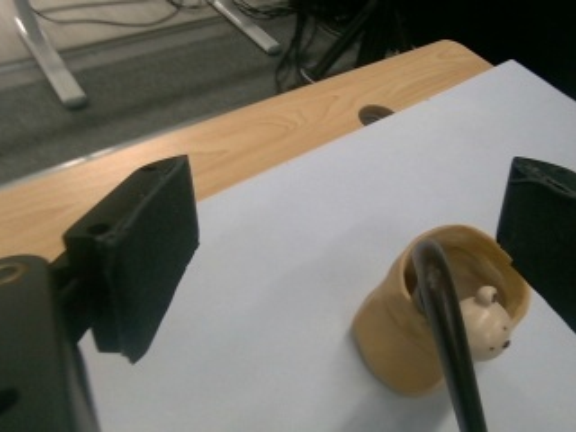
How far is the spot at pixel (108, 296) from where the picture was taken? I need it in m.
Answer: 0.072 m
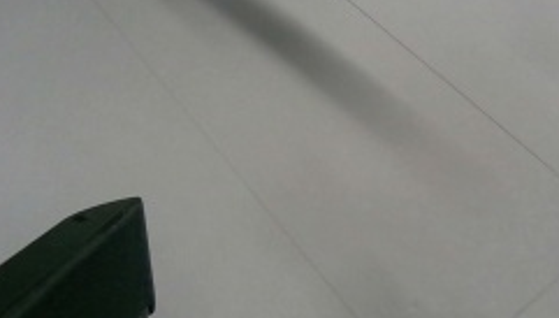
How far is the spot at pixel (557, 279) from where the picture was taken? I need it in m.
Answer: 0.159 m
